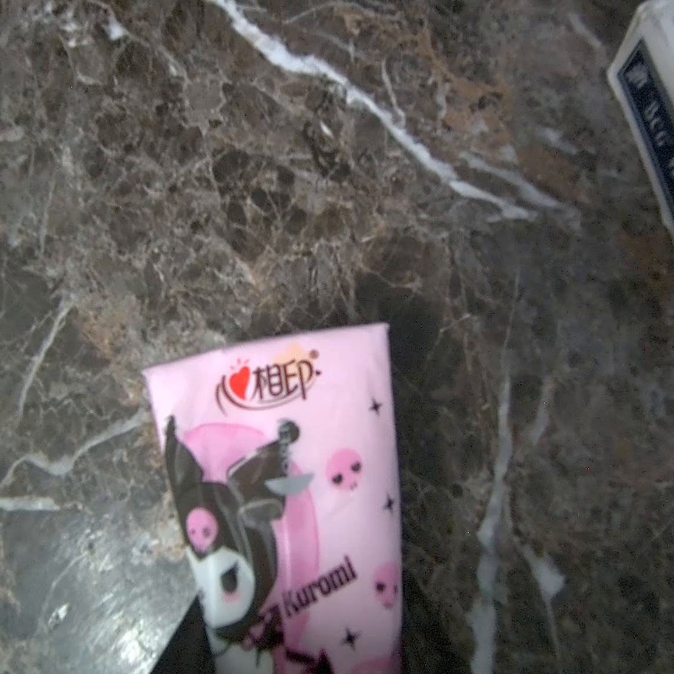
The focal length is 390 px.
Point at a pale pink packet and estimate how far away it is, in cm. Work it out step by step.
Position in the image: (273, 412)
Endpoints: (181, 525), (399, 509)
Span in the image = √((399 − 181)² + (525 − 509)²) = 219 px
Real span ≈ 4.1 cm
Depth = focal length × real span ÷ span in the image = 390 × 4.1 ÷ 219 = 7.3 cm
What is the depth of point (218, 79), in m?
0.141
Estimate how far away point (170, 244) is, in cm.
12.8
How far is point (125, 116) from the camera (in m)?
0.141
